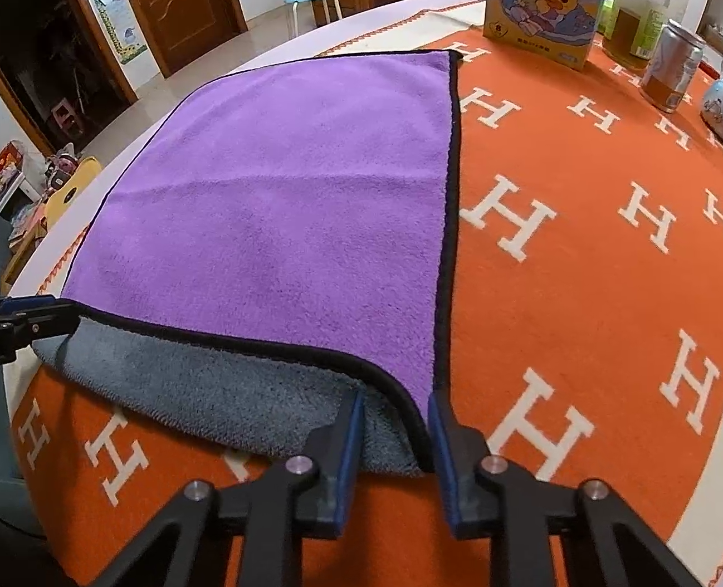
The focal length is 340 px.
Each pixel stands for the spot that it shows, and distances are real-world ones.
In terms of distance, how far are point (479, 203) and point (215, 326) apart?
16.0cm

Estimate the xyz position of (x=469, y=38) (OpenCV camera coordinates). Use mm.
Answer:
(115, -299, 300)

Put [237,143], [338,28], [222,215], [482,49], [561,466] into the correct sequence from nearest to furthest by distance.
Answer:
1. [561,466]
2. [222,215]
3. [237,143]
4. [482,49]
5. [338,28]

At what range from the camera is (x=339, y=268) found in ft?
0.558

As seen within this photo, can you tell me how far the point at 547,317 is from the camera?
0.149 metres

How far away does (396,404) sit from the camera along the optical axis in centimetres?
12.0

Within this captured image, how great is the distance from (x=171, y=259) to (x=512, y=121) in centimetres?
25.8

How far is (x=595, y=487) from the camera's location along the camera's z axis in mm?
56

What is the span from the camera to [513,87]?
24.3 cm

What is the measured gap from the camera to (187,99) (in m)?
0.299

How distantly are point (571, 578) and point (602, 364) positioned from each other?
0.387ft

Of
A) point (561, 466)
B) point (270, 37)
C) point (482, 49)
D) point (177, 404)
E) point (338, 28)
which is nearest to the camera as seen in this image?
point (561, 466)

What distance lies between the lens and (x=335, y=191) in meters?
0.194

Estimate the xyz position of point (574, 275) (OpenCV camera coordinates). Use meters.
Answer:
(0.113, -0.011, 0.157)

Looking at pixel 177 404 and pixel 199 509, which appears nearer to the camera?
pixel 199 509

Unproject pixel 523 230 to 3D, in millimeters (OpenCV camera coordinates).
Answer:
(89, -36, 173)

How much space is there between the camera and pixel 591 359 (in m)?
0.136

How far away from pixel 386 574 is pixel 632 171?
303 mm

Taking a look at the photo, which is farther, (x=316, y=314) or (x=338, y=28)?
(x=338, y=28)

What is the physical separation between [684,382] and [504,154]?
0.605 ft

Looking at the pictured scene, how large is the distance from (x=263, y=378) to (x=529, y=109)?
27.2 cm

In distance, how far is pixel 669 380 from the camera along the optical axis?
122mm
